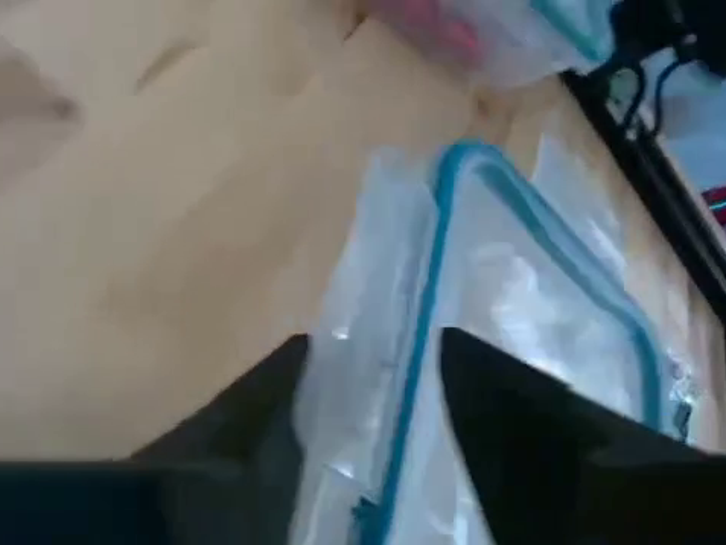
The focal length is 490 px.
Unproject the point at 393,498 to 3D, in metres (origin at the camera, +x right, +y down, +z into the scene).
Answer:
(0.012, 0.093, 0.204)

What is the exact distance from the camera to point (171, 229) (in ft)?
0.583

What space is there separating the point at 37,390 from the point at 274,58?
0.587 ft

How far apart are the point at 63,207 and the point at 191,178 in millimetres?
49

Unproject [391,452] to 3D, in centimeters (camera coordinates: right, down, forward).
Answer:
(1.2, 7.7, 21.3)

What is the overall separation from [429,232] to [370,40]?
4.80 inches

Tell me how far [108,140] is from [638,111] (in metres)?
0.501

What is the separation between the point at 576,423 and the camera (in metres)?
0.067

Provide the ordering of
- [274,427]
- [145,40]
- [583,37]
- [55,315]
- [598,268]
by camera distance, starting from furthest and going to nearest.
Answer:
[598,268] → [583,37] → [145,40] → [55,315] → [274,427]

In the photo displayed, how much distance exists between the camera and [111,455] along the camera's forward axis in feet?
0.477

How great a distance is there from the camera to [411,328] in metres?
0.245

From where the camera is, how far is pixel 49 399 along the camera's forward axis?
13.8cm

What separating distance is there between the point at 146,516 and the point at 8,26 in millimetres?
188

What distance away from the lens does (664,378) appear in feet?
1.439

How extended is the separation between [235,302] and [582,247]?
300 mm

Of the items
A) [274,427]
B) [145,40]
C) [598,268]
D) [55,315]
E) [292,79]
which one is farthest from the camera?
[598,268]

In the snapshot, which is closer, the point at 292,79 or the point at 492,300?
the point at 292,79

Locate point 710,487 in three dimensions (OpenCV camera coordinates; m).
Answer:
(0.028, 0.018, 0.042)

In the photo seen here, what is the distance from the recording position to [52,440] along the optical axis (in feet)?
0.446

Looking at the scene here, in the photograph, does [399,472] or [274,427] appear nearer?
[274,427]

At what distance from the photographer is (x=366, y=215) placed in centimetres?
25.1

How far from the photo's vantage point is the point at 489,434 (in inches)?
3.22

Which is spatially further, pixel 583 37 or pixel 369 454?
pixel 583 37
